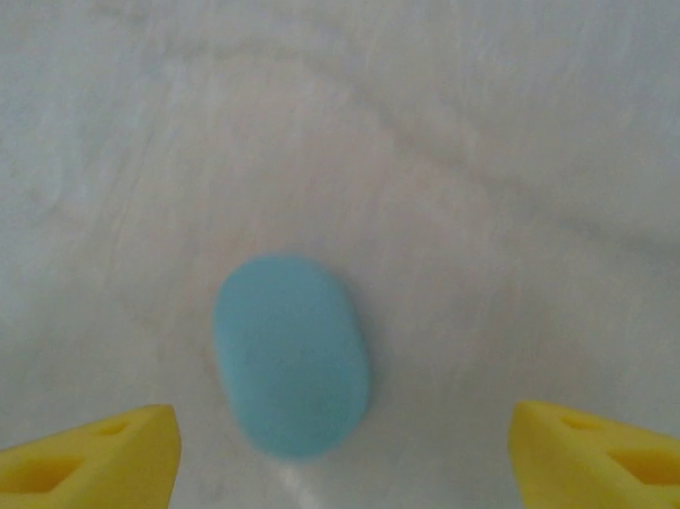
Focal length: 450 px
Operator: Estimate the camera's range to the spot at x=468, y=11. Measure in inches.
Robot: Approximately 5.7 in
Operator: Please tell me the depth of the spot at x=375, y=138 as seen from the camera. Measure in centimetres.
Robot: Approximately 15.1 cm
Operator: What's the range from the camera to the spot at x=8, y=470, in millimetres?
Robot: Approximately 67 mm
